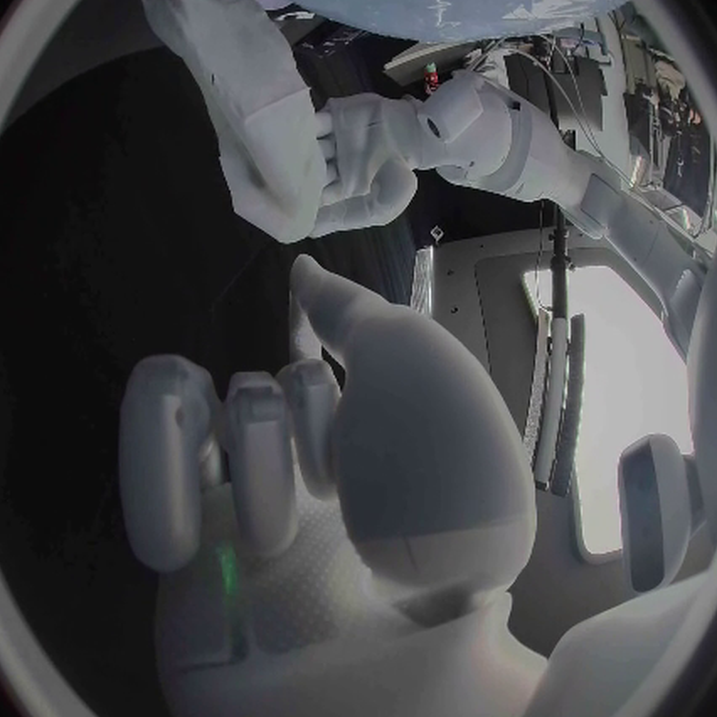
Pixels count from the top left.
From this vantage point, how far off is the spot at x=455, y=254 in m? 2.46 metres
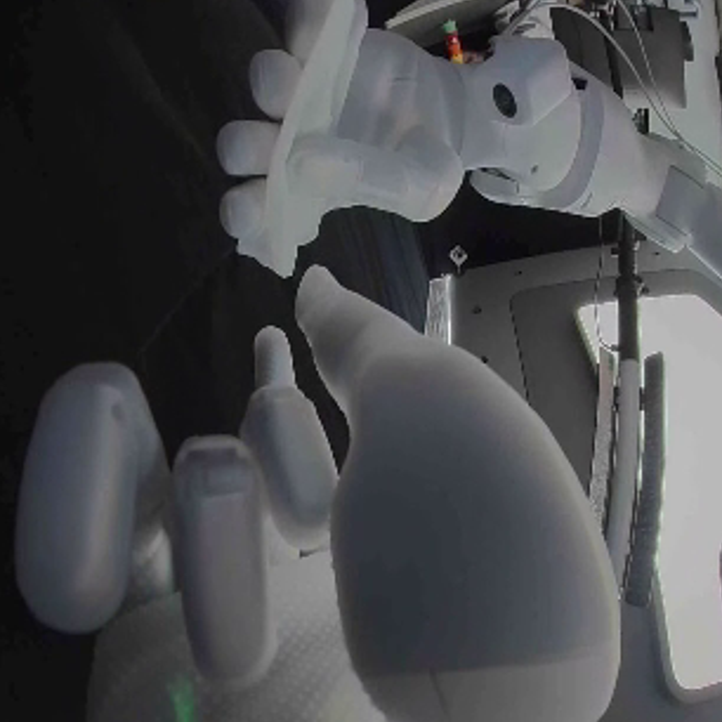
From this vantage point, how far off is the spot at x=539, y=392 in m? 1.64 metres
